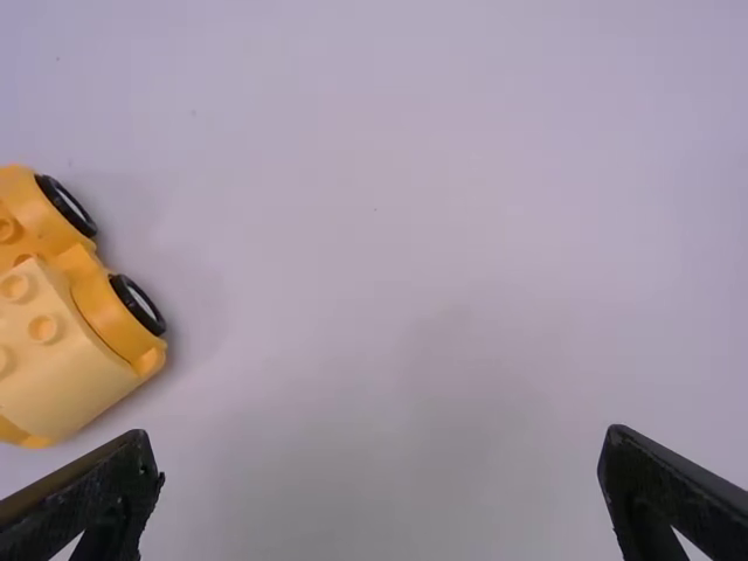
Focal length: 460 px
how far do the fingers have to go forward to get to the paler block at pixel column 52, row 352
Answer:
4.6 cm
Must the end effector translate rightward to align with the paler block at pixel column 52, row 352?
Answer:
no
